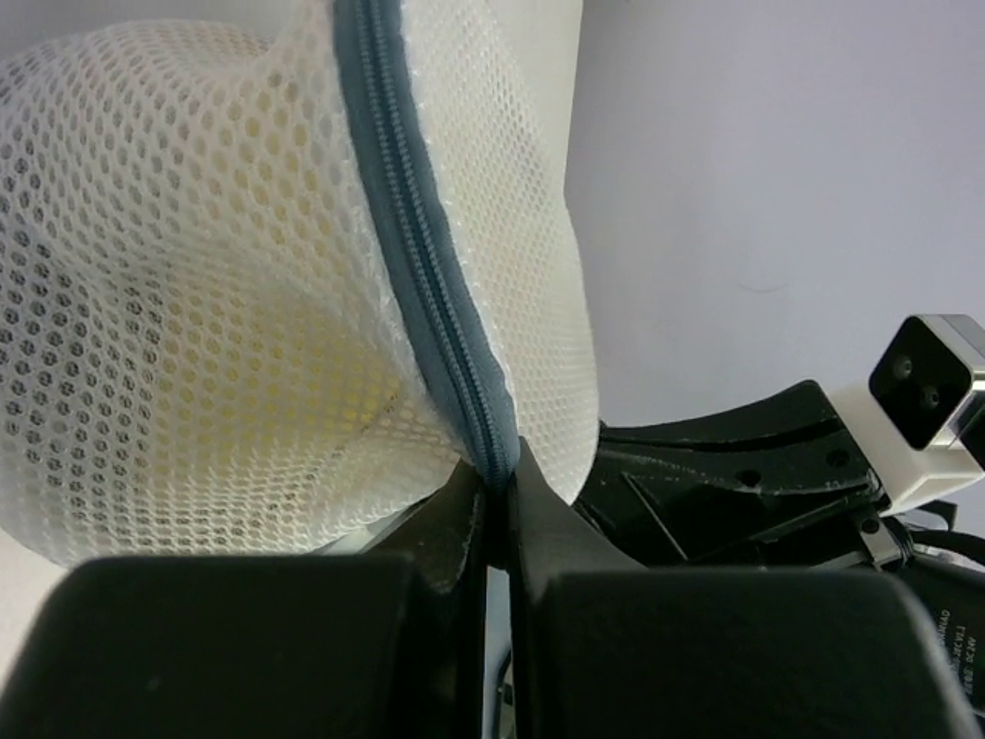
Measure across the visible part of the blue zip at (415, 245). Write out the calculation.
Actual size ≈ 1.3 cm
Opposite edges: (383, 255), (450, 236)
Size in pixels = √((450 − 383)² + (255 − 236)²) = 70 px
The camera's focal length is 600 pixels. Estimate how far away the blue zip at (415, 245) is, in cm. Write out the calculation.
Depth = focal length × actual size / size in pixels = 600 × 1.3 / 70 = 11.1 cm
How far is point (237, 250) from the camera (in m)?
0.12
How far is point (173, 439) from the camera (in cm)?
14.2
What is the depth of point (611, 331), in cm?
80.2
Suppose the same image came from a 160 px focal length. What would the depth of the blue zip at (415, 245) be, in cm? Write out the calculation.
Depth = focal length × actual size / size in pixels = 160 × 1.3 / 70 = 3.0 cm
